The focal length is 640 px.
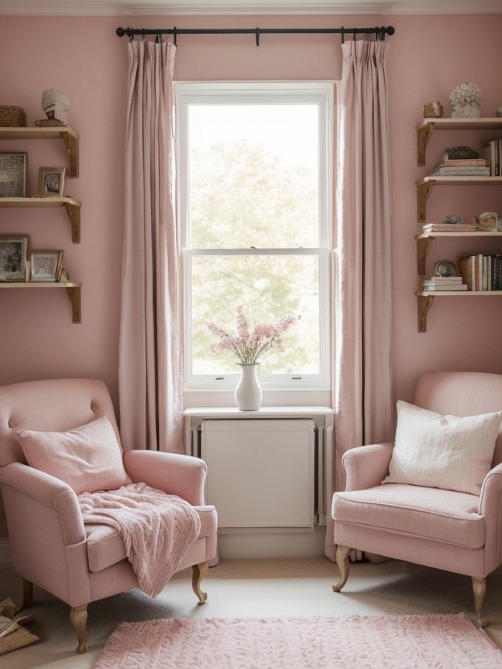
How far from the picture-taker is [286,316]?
319 cm

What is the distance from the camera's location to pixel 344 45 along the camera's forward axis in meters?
3.26

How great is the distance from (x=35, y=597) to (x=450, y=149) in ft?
9.60

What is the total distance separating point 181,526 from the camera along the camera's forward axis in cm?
258

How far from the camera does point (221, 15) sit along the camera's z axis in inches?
131

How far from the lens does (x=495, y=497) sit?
2464 millimetres

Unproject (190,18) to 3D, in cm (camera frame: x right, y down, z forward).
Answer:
(-32, -164, 333)

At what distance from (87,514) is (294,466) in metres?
1.14

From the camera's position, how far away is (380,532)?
8.84 feet

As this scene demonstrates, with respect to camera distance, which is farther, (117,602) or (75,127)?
(75,127)

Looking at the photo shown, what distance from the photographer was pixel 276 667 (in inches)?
87.5

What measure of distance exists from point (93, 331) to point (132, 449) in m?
0.65

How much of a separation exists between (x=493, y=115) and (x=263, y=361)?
5.81 feet

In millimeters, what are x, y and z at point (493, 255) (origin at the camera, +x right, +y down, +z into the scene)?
(1283, -420, 3358)

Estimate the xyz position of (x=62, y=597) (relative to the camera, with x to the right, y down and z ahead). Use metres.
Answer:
(-0.70, 0.99, 2.39)

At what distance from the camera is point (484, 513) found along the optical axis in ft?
8.08

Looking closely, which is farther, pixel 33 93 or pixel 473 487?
pixel 33 93

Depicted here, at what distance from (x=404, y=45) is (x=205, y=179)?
1.25m

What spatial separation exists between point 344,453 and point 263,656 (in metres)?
1.04

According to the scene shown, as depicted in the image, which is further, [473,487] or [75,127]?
[75,127]

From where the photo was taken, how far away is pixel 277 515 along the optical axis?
3237 mm
